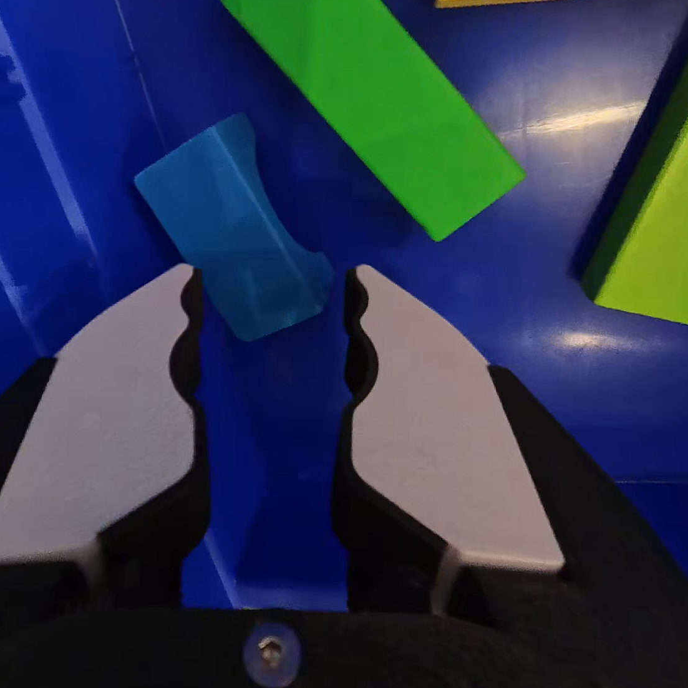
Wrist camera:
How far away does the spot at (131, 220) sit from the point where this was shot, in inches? 5.5 in
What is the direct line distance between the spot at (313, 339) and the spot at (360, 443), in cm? 11.2 cm
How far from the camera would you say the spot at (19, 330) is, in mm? 105 mm
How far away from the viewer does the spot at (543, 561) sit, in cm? 6.9 cm
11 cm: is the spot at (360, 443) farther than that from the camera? no
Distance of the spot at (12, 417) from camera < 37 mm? no
